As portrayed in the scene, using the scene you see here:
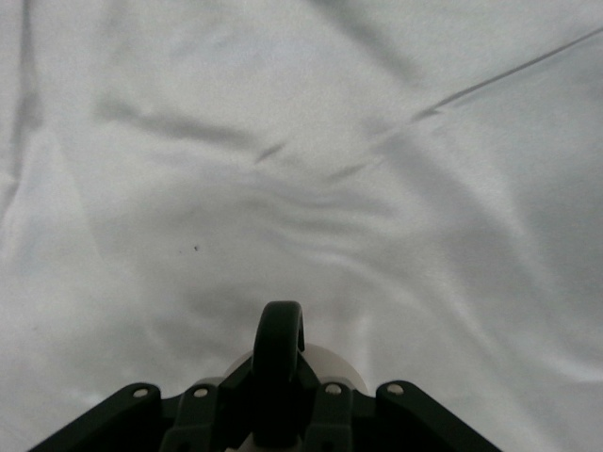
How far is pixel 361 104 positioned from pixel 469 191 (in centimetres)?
8.1

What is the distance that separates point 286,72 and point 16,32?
172 millimetres

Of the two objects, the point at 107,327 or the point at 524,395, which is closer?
the point at 524,395

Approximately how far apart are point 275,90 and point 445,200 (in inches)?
4.65

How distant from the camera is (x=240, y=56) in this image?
0.689ft

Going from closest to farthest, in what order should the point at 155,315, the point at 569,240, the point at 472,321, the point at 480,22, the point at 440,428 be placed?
1. the point at 440,428
2. the point at 480,22
3. the point at 569,240
4. the point at 472,321
5. the point at 155,315

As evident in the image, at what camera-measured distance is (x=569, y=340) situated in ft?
0.733

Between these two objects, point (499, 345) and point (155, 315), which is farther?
point (155, 315)

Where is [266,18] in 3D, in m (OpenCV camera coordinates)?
(-0.021, -0.117, 0.203)

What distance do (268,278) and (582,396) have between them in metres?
0.215

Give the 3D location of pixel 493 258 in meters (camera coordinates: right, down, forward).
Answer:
(0.114, 0.019, 0.218)

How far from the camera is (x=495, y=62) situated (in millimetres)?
192

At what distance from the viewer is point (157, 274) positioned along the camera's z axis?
10.04 inches

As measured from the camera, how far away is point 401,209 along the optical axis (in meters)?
0.219

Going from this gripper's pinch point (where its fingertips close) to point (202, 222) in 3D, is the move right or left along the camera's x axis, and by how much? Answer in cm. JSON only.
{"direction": "left", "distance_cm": 5.6}

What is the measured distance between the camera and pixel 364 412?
0.104 m

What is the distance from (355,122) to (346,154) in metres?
0.019

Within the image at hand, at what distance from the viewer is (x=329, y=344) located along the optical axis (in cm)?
24.9

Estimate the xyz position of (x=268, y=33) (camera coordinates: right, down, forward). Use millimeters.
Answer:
(-20, -110, 205)

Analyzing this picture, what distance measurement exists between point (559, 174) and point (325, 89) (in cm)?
13.9

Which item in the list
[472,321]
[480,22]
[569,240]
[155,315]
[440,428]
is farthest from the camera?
[155,315]

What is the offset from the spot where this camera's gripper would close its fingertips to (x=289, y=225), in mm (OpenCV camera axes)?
(2, -61, 68)

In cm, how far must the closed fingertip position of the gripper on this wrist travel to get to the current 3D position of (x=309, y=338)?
8.9

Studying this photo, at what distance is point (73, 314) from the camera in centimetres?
27.3

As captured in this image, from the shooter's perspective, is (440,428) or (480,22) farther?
(480,22)

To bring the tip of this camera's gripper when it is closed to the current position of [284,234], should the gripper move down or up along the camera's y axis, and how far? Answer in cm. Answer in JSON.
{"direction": "up", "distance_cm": 5.5}

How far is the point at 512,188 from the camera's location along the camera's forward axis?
0.207 metres
